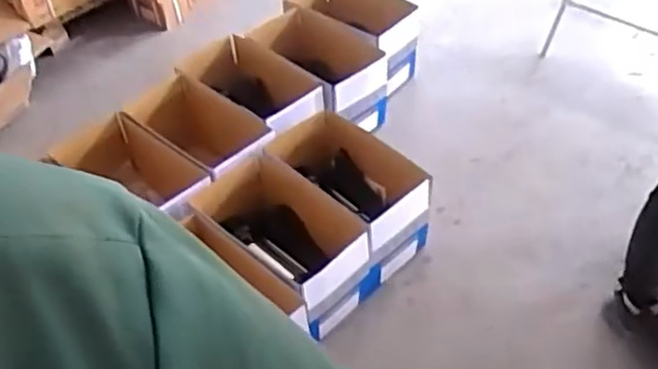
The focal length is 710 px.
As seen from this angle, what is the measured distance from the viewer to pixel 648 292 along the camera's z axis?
1661mm

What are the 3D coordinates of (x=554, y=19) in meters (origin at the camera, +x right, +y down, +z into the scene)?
(0.804, -0.587, 2.503)

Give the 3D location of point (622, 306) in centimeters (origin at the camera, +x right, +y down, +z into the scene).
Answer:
(72.6, 30.2, 171.7)

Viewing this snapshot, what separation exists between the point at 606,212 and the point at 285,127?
0.943 meters

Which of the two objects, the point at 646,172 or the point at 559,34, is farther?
the point at 559,34

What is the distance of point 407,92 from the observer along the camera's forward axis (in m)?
2.347

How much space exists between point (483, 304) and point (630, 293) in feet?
1.170

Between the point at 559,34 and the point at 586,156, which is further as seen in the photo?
the point at 559,34

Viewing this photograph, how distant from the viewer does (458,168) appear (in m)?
2.161

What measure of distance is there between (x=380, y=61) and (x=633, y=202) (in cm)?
82.7

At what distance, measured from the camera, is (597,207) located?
2.008 metres

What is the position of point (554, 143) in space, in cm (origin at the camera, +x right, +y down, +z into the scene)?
(68.9, -12.6, 213.6)

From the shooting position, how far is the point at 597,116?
2.122 m

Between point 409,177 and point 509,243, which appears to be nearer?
point 409,177

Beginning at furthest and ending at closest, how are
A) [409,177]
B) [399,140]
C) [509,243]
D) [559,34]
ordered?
[559,34]
[399,140]
[509,243]
[409,177]

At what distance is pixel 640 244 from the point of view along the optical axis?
5.222 ft

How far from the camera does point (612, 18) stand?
8.044ft

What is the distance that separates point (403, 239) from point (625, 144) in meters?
0.777

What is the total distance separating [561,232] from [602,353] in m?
0.430

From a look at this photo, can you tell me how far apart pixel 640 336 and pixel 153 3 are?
201.8cm

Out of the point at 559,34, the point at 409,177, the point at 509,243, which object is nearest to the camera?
the point at 409,177

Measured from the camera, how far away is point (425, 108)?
7.493ft

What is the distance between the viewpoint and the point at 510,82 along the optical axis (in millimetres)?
2271
